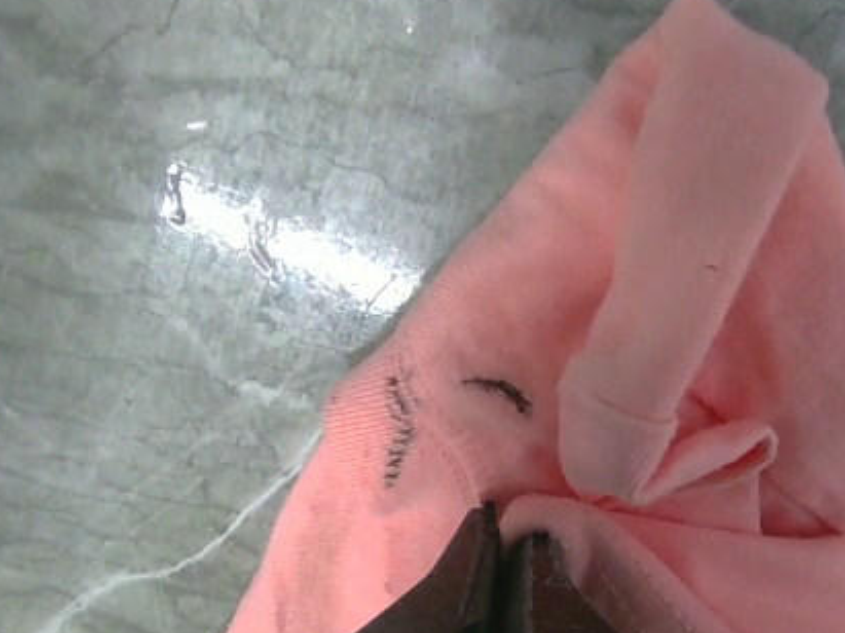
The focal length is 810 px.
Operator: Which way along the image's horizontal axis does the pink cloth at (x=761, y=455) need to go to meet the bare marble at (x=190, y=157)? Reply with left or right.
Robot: left
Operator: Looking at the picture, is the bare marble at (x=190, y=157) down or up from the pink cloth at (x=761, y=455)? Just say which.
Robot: up
